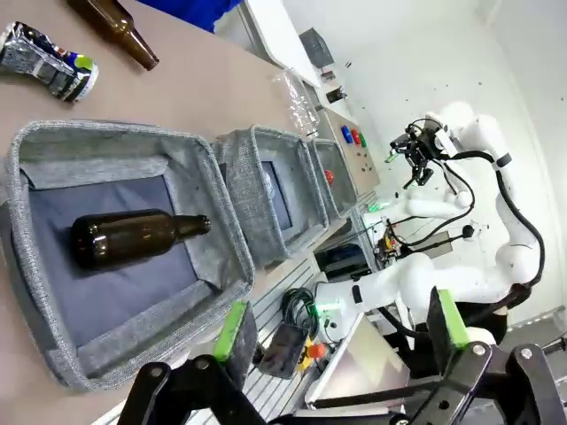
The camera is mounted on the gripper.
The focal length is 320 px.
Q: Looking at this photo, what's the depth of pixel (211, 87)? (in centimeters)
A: Approximately 62.5 cm.
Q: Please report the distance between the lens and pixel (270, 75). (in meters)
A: 0.958 m from the camera.
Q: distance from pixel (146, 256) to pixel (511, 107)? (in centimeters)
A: They're about 343.3 cm apart.
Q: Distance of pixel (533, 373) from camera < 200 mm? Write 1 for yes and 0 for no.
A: 1
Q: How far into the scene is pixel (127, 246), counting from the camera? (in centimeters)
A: I'd estimate 29.9 cm.
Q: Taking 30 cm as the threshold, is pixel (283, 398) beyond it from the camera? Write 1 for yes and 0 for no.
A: 1
